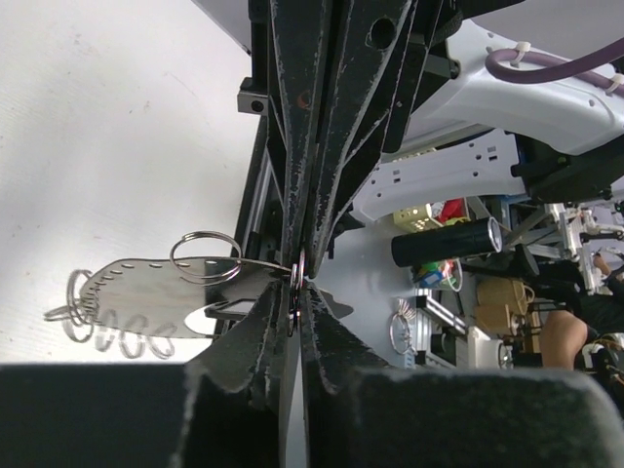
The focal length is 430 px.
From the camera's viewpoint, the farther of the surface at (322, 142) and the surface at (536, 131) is the surface at (536, 131).
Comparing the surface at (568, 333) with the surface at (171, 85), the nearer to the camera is the surface at (171, 85).
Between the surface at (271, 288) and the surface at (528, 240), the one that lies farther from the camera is the surface at (528, 240).
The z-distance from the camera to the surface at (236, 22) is 66 centimeters.
